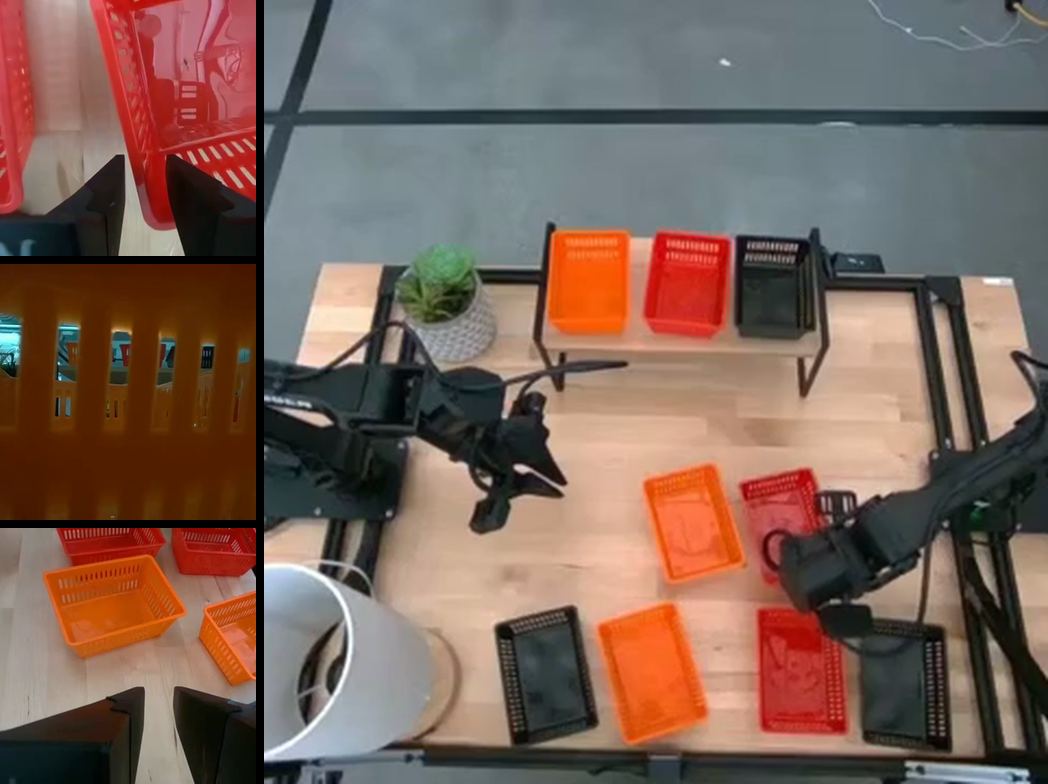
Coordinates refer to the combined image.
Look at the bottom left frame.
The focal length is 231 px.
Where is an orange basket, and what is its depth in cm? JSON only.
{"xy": [114, 605], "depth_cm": 35.2}
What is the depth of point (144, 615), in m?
0.354
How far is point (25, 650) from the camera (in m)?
0.295
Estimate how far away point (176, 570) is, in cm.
42.1
